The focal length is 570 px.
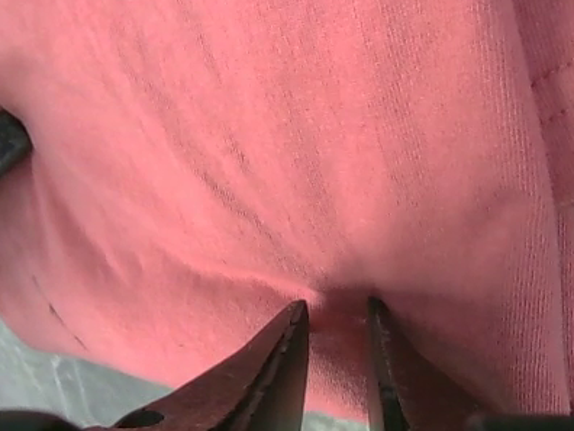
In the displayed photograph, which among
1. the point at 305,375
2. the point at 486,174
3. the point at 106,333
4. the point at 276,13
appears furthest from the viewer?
the point at 106,333

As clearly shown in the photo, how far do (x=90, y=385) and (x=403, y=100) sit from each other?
303 mm

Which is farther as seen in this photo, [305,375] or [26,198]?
[26,198]

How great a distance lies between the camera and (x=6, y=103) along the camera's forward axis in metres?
0.219

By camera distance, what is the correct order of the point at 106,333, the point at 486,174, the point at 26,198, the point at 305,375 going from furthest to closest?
the point at 26,198 > the point at 106,333 > the point at 305,375 > the point at 486,174

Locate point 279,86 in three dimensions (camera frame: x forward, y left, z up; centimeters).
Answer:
(12.5, 0.1, 2.8)

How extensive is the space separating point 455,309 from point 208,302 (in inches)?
3.44

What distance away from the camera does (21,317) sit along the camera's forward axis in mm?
263

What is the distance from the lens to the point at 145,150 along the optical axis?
16.8 cm

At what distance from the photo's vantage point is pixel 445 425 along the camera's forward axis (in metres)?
0.069

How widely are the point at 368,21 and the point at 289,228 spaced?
5.6cm

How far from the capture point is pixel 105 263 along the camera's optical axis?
0.208 metres

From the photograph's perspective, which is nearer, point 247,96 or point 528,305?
point 528,305

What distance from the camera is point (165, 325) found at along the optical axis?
189 mm

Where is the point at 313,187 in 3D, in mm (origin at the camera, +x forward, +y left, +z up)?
(130, -6, 6)

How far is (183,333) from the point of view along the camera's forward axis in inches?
7.28

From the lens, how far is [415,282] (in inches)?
4.76

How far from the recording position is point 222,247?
16.3 cm

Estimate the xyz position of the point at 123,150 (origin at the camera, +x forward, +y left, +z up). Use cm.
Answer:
(17.6, 4.8, 1.9)

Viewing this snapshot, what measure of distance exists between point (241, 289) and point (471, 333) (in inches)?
2.98

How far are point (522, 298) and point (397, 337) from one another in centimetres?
2.7

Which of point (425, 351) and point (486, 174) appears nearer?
point (486, 174)
